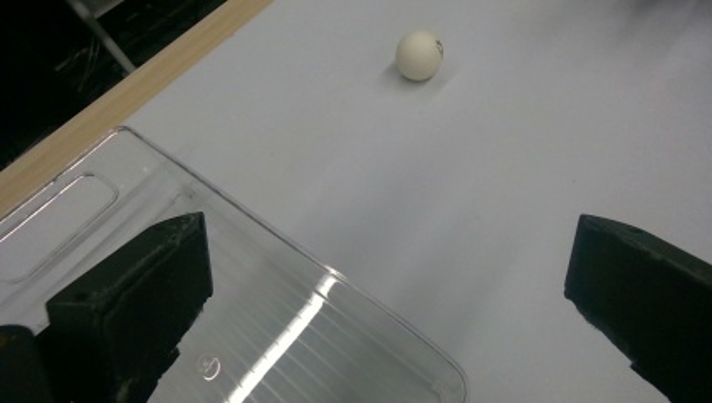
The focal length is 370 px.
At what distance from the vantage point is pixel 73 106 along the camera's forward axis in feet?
3.999

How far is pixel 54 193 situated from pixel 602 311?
29.1 cm

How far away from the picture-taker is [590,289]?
82 mm

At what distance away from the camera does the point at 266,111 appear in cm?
34.5

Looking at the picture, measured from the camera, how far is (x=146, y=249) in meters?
0.070

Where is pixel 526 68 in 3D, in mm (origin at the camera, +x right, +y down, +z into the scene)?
(151, -119, 321)

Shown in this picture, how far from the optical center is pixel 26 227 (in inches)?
12.45

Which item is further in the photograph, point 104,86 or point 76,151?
point 104,86

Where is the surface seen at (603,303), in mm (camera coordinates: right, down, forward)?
(54, 22, 78)

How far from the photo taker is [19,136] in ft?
4.427

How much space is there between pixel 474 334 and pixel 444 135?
0.513 feet

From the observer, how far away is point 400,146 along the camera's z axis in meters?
0.298

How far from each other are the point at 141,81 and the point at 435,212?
15.08 inches

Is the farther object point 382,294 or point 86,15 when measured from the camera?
point 86,15

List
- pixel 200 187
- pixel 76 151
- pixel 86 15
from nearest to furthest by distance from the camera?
pixel 200 187 < pixel 76 151 < pixel 86 15

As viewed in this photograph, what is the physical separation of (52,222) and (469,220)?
1.143 feet

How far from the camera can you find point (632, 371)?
0.195 metres

